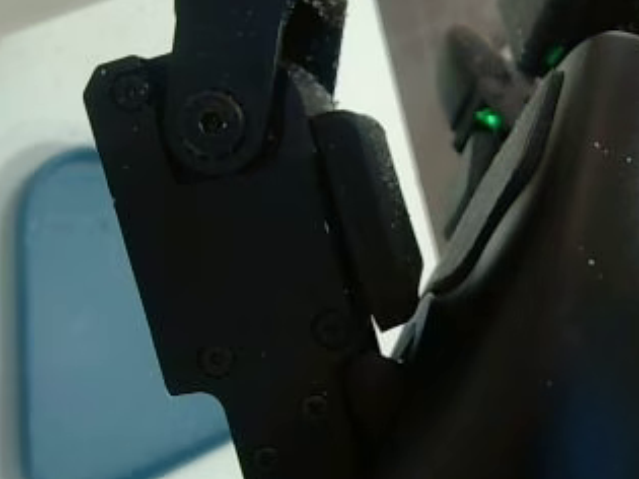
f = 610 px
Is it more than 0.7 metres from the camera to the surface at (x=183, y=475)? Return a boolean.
false
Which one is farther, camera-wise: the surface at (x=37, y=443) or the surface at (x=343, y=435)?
the surface at (x=37, y=443)
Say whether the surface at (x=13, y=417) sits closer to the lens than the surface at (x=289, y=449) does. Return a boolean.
false
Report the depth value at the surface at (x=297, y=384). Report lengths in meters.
0.077 metres
